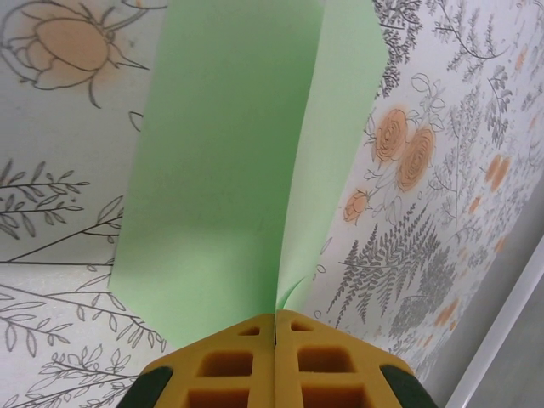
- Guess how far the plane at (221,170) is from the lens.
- ~10.7 cm
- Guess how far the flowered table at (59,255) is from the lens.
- ~8.5 cm
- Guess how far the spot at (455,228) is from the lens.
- ~31.7 cm
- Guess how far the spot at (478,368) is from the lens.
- ~58.1 cm
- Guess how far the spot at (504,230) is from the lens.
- ~50.1 cm
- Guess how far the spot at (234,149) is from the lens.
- ~10.7 cm
